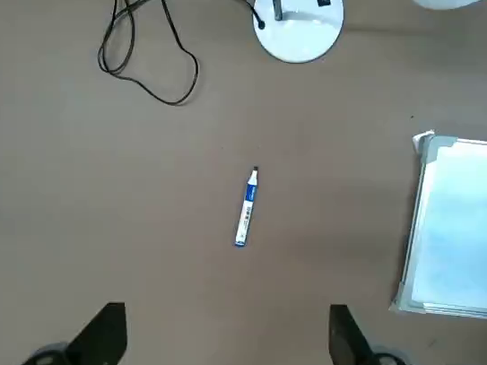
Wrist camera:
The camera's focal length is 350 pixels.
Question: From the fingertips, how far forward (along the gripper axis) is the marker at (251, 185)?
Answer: About 16.6 inches.

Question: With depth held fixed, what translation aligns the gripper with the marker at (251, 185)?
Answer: 0.3 inches right and 0.7 inches up.

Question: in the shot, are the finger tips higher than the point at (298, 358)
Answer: Yes.

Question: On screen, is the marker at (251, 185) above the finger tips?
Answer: Yes.

